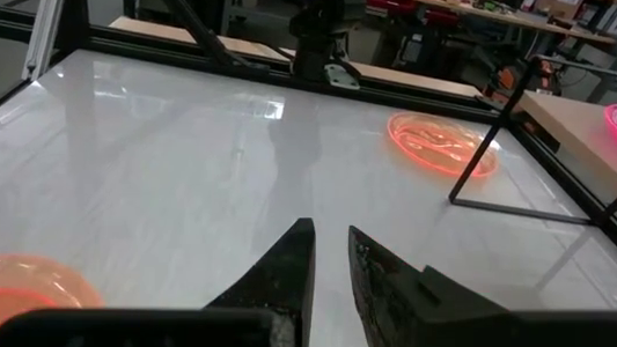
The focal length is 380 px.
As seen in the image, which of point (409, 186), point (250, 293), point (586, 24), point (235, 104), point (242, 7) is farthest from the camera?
point (586, 24)

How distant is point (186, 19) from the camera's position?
51.9 cm

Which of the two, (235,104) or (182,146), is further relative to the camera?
(235,104)

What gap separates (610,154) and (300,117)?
0.34m

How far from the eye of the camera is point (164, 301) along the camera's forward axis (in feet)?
0.86

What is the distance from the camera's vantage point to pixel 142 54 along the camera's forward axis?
54.4 centimetres

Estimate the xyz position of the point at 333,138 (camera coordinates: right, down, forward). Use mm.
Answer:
(32, -47, 496)

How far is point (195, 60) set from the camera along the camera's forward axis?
555mm

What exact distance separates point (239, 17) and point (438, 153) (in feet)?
7.99

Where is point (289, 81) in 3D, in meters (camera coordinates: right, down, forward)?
(-0.030, -0.143, 0.580)

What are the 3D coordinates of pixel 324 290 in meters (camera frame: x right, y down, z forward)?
(0.012, 0.094, 0.303)

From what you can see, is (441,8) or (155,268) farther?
(441,8)

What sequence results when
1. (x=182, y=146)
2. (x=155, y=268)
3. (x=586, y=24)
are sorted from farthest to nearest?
(x=586, y=24) → (x=182, y=146) → (x=155, y=268)

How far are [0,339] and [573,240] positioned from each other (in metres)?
0.53

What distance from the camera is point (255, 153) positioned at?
429 mm

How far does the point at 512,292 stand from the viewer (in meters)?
0.35

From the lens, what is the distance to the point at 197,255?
0.30 metres

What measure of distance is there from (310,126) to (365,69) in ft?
0.89

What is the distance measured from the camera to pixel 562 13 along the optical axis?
2.98 meters

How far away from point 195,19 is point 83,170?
0.29 m

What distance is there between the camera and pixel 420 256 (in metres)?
0.36

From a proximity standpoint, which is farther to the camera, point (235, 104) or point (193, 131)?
point (235, 104)

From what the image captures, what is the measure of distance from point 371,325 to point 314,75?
0.54 metres
